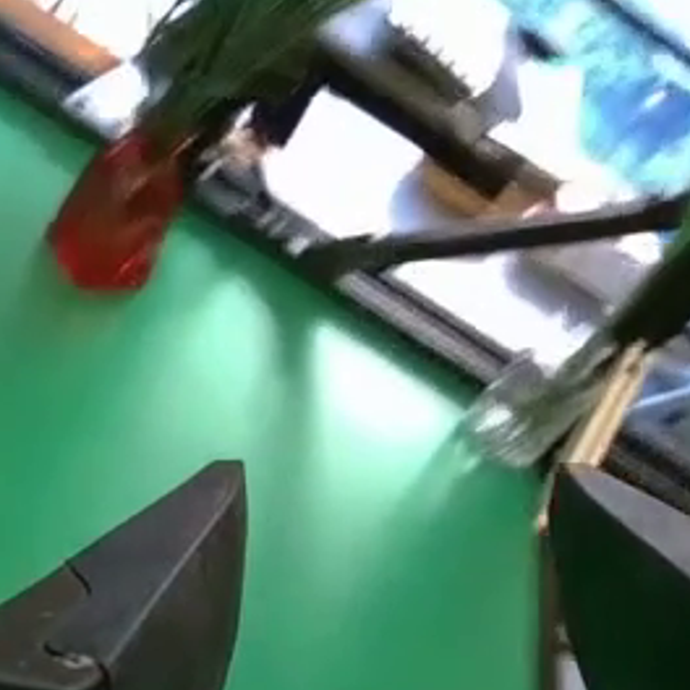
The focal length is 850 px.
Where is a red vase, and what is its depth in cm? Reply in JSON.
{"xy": [108, 228], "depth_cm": 49.7}
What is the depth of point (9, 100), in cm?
61.4
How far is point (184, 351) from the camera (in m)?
0.524
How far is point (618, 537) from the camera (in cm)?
8.7
